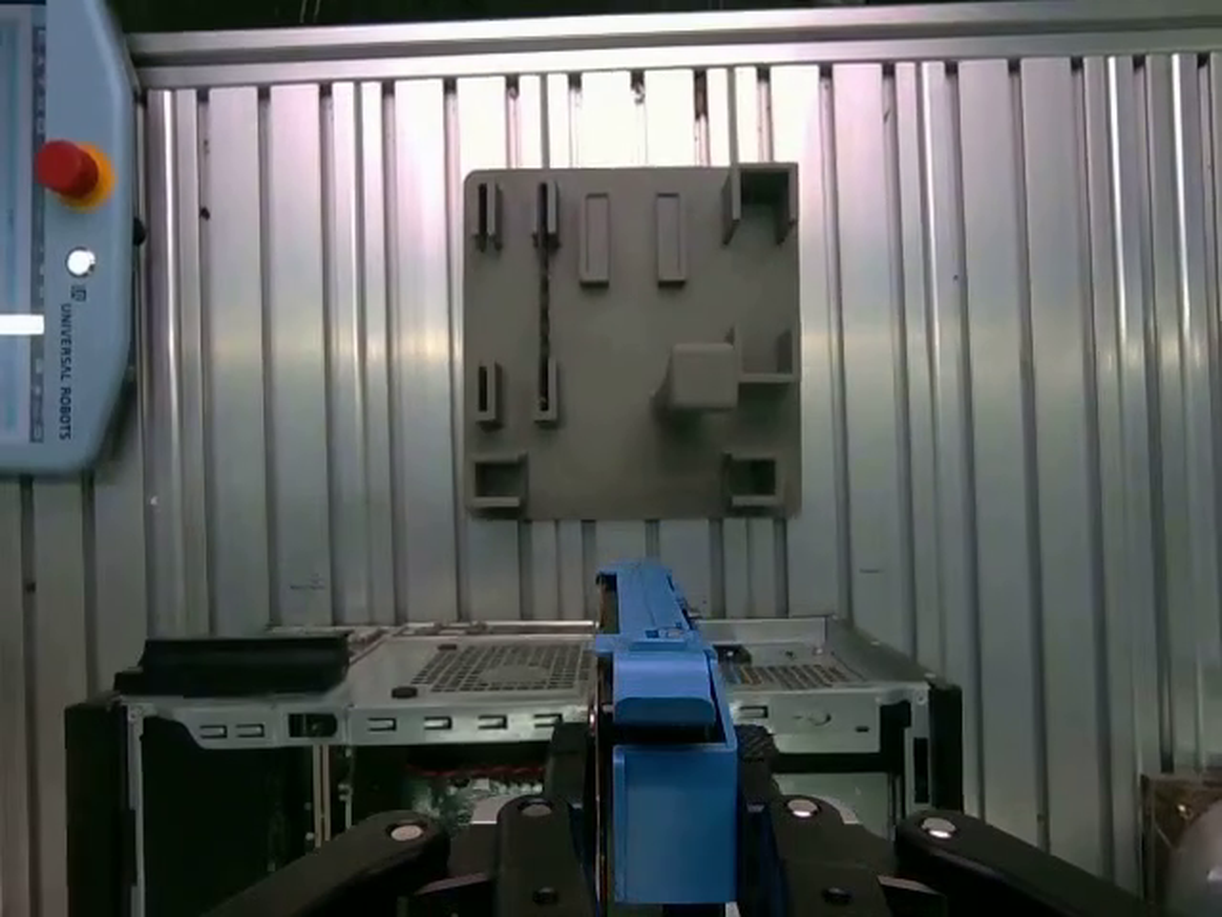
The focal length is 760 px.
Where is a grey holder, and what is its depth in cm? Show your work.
Position in the image: (634, 362)
Endpoints: (629, 170), (633, 518)
Apparent span = √((633 − 629)² + (518 − 170)²) = 348 px
True span ≈ 21.5 cm
Distance = focal length × true span / apparent span = 760 × 21.5 / 348 = 47.0 cm
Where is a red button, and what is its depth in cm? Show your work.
Position in the image: (65, 170)
Endpoints: (55, 192), (78, 146)
Apparent span = √((78 − 55)² + (192 − 146)²) = 51 px
True span ≈ 2.9 cm
Distance = focal length × true span / apparent span = 760 × 2.9 / 51 = 43.2 cm
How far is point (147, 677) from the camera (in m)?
0.32
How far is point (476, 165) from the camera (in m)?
0.48
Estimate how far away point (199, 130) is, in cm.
48.3
